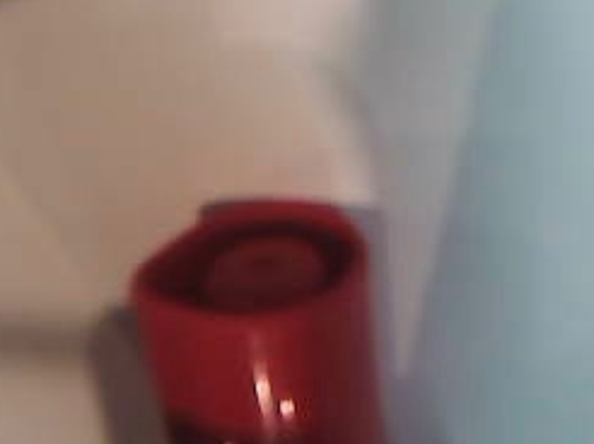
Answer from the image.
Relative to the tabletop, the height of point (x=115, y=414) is 0 mm.
